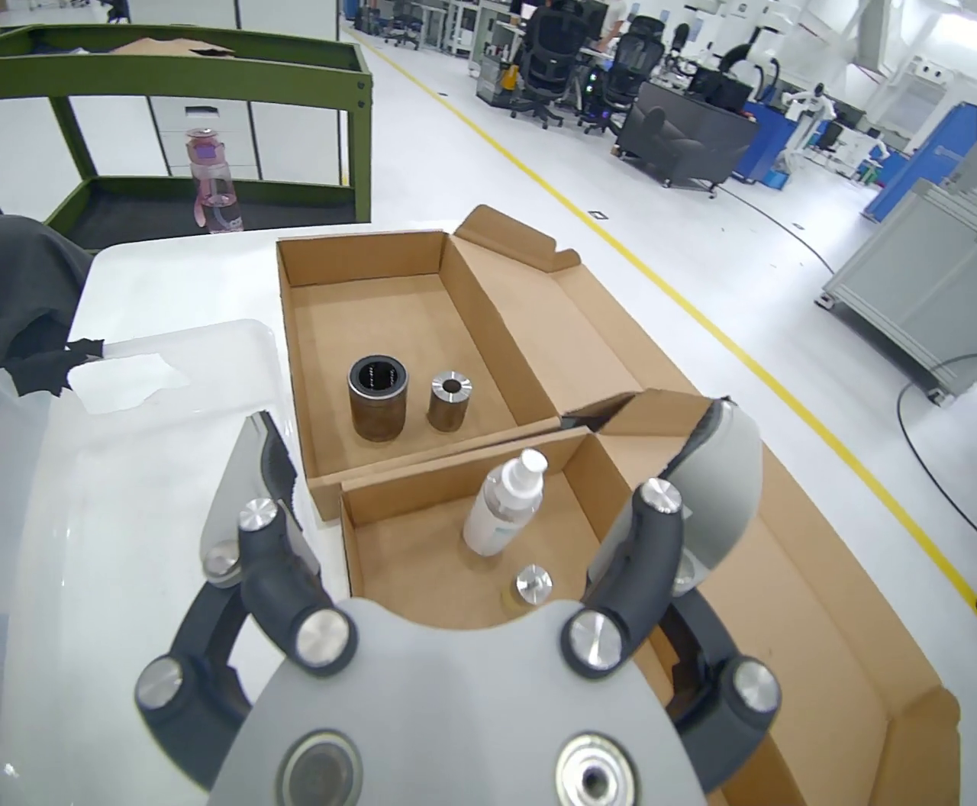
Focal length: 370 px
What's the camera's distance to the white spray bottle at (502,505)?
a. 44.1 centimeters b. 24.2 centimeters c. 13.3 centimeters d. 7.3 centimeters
b
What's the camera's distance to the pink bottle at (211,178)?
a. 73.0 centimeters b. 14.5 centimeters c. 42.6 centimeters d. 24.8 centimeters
a
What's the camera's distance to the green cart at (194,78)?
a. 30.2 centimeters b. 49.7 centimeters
b
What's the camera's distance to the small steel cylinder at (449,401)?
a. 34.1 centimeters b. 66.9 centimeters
a
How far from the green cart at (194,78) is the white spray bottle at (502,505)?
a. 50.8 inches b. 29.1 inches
b
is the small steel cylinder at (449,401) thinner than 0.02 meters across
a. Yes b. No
b
